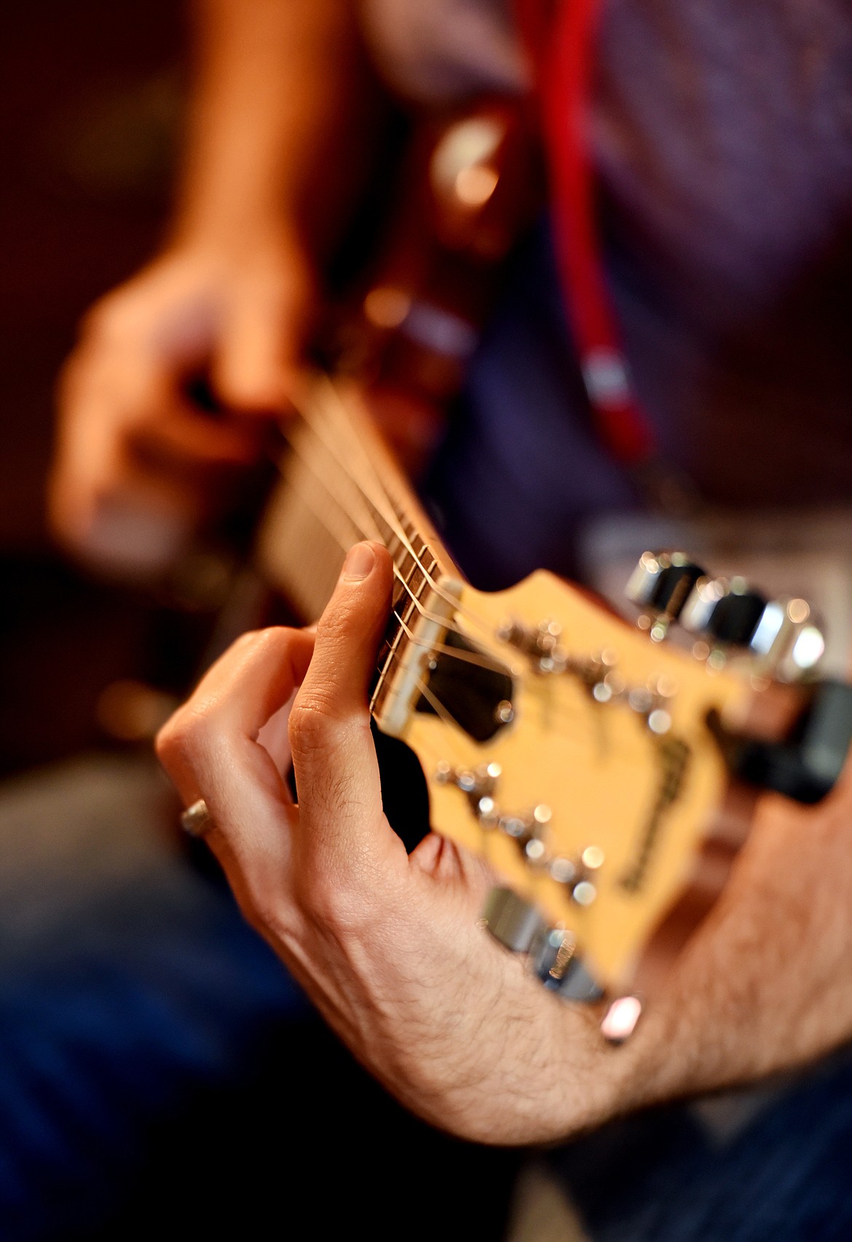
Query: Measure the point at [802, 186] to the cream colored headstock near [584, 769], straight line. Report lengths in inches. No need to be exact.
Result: 14
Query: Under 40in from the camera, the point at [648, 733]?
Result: yes
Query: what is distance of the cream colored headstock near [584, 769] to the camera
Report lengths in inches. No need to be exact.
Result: 16
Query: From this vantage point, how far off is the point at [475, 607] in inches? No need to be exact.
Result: 15
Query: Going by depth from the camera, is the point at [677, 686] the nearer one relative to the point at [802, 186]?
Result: yes
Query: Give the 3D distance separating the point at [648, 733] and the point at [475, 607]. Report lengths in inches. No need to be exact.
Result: 3
